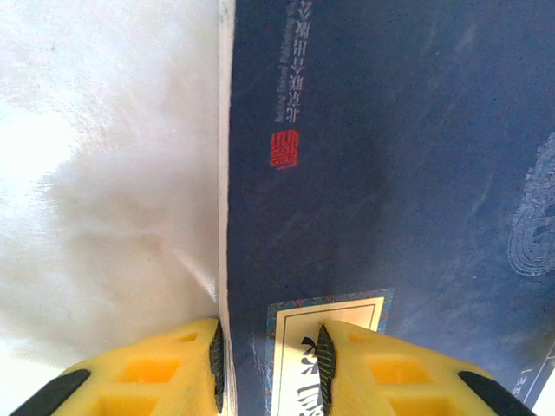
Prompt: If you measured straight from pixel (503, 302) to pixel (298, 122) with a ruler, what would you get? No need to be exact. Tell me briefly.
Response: About 85mm, straight-line.

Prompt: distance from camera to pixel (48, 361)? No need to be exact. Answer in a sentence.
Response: I'd estimate 79mm.

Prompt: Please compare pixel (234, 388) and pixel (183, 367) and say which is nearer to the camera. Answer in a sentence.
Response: Pixel (183, 367) is in front.

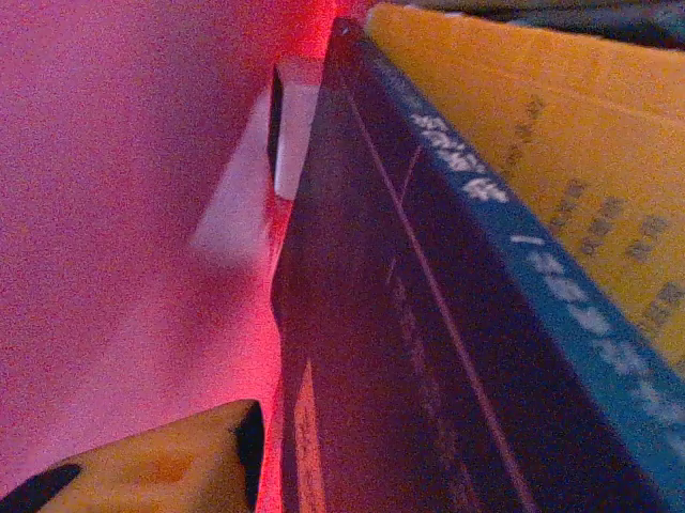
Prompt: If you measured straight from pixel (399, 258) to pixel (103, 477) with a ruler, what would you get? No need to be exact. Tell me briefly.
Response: About 55mm, straight-line.

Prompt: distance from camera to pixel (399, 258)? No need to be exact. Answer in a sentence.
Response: I'd estimate 65mm.

